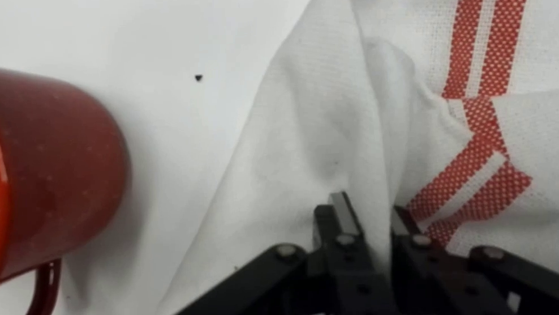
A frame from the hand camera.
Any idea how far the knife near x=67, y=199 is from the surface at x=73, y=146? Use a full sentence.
This image doesn't seem to have a knife in it.
Say the depth of the surface at x=64, y=242. Tell me briefly.
16.0cm or so.
From this vantage point, how far off is the mug? Tell me briefly.
14.3cm from the camera.
the surface at x=549, y=53 further from lens than the surface at x=95, y=13
no
